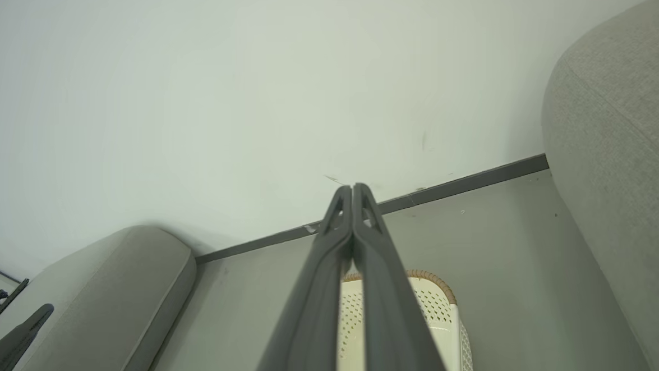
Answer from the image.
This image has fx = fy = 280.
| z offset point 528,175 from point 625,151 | 0.359 m |
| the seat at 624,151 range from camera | 0.207 m |
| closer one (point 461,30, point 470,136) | point 461,30 |
